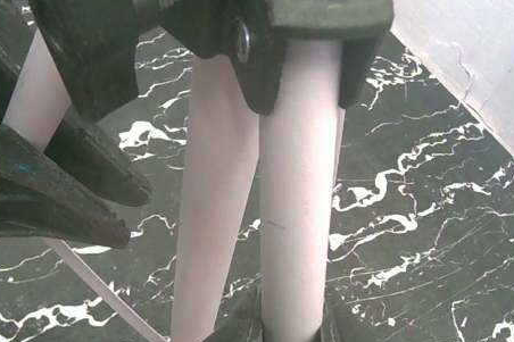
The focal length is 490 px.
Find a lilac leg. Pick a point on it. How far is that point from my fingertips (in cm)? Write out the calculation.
Where the fingertips would meet: at (295, 295), depth ≈ 14.9 cm
Lilac leg: at (299, 130), depth ≈ 8.5 cm
Ahead = object depth − fingertip depth = 8.5 − 14.9 = -6.4 cm
Right of the fingertips ≈ 0.1 cm
Down from the fingertips ≈ -3.7 cm
Distance = √(ahead² + right² + down²) = √((-6.4)² + 0.1² + (-3.7)²) = 7.4 cm
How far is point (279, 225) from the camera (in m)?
0.10
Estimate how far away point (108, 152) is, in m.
0.17
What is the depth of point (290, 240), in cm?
9.7
